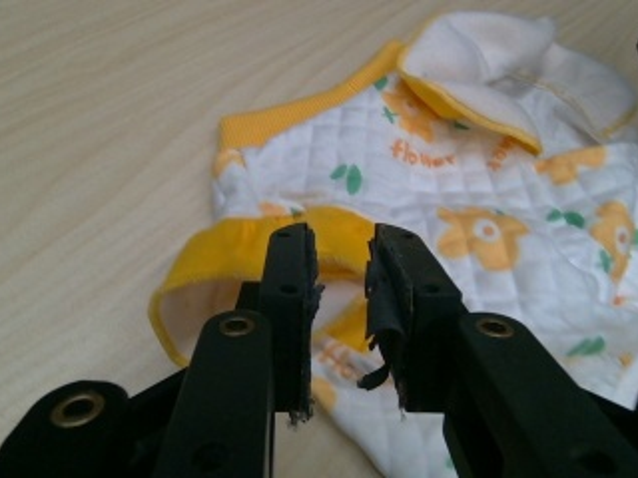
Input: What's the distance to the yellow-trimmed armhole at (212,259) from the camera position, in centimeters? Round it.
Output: 12 centimeters
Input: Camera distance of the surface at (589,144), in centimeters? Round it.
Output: 21 centimeters
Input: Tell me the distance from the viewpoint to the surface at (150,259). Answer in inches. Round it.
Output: 7 inches
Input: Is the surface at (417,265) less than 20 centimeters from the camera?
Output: yes
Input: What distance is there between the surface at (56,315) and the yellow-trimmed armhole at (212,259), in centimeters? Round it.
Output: 7 centimeters
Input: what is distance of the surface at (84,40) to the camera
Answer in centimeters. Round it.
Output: 21 centimeters
